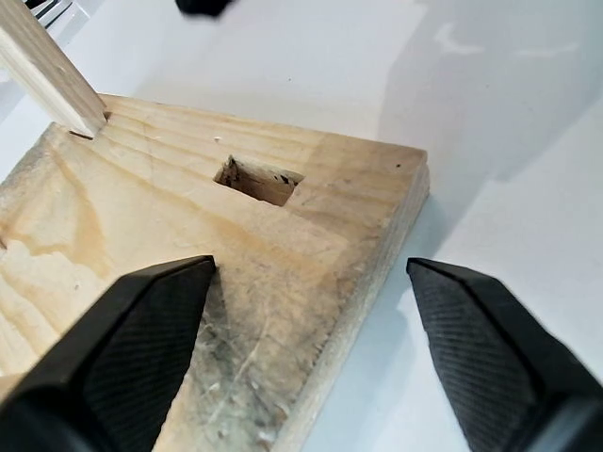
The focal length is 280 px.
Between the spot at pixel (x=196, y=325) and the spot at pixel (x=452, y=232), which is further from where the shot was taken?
spot at pixel (x=452, y=232)
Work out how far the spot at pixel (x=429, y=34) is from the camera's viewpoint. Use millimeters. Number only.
168
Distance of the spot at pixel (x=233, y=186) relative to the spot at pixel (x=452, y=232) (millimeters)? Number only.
98
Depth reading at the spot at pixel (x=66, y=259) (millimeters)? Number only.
137
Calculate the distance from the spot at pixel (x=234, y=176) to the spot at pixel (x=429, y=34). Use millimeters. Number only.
145
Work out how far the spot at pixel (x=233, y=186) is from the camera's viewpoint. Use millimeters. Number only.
133
